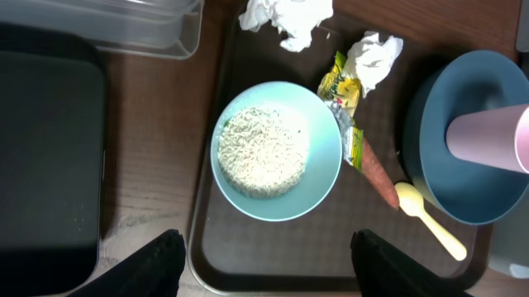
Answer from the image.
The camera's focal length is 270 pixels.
**Question:** With respect to the yellow spoon at column 410, row 197, does a rightward slide of the gripper in the camera image move it away from it or toward it?
**Answer:** Toward it

**Question:** Treating the picture as a map oriented with north at the top, which is further south: the cup at column 488, row 134 or the yellow spoon at column 410, row 197?
**Answer:** The yellow spoon

**Question:** A stop to keep the yellow spoon at column 410, row 197 from being shoved away by the gripper should go on which side of the yellow spoon at column 410, row 197, left or right, in the camera's view?
**Answer:** Right

**Question:** To blur out the cup at column 488, row 134 for privacy, which half of the image can stay sharp, right or left?
**Answer:** Left

**Question:** Would a small move of the gripper to the camera's left take it farther from the cup at column 488, row 134?
**Answer:** Yes

